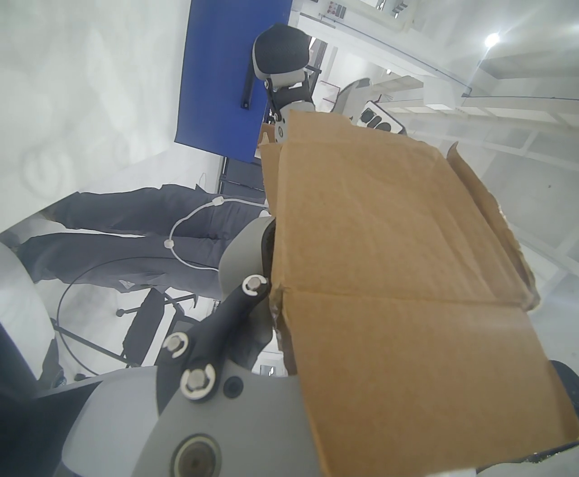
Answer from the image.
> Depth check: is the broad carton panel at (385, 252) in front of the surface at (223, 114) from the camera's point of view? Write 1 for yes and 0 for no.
1
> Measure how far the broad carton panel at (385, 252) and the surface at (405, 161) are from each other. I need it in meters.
0.052 m
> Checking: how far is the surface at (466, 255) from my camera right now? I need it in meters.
0.079 m
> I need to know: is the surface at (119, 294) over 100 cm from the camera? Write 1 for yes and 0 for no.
1
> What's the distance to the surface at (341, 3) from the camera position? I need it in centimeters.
413.0 cm
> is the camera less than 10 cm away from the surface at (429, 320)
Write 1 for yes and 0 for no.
1
